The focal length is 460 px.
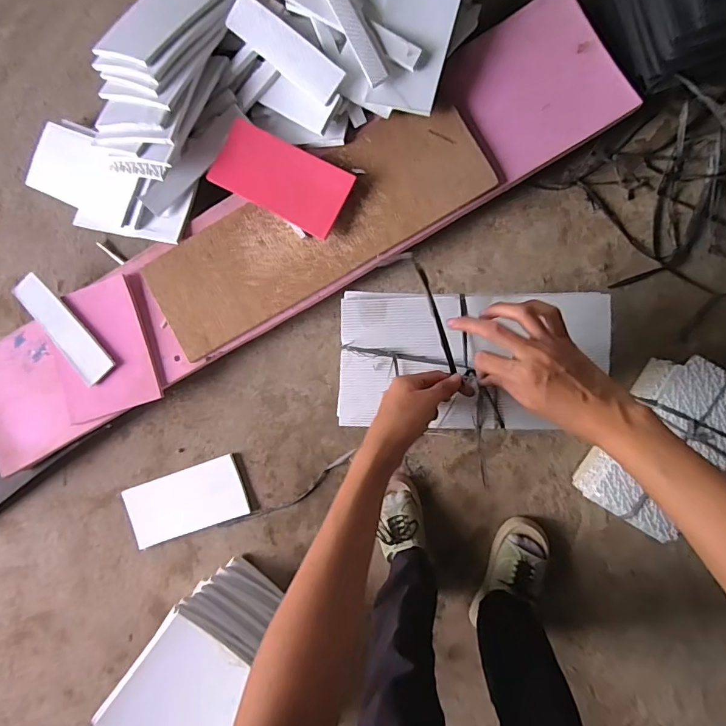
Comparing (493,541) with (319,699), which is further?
(493,541)

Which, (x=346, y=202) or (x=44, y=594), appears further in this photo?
(x=44, y=594)

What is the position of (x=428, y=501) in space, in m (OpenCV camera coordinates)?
(0.137, 0.288, 0.968)

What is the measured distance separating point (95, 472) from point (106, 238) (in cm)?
53.4

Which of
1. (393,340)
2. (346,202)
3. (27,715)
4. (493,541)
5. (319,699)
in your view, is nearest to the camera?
(319,699)

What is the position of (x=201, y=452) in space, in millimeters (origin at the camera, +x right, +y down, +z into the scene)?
(-360, 197, 1014)

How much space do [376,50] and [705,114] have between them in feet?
1.983

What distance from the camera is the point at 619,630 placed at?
3.065 ft

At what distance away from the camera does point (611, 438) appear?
0.351 m

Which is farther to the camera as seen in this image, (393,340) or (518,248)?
(518,248)

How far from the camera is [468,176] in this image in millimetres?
849

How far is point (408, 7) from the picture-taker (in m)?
0.822

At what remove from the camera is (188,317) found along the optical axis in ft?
3.042

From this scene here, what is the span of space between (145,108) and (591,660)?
140.0 centimetres

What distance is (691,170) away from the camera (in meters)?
0.865

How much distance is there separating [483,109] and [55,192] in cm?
91.0

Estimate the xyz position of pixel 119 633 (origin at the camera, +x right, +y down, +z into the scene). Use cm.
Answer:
(-54.9, 60.9, 103.2)

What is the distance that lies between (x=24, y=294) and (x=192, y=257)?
0.369m

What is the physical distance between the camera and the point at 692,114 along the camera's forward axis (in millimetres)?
844

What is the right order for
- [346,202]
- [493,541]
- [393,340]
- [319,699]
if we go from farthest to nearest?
[493,541] → [346,202] → [393,340] → [319,699]

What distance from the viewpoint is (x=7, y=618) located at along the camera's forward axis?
1072 mm

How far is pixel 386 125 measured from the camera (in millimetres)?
871

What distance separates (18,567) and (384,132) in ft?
4.144
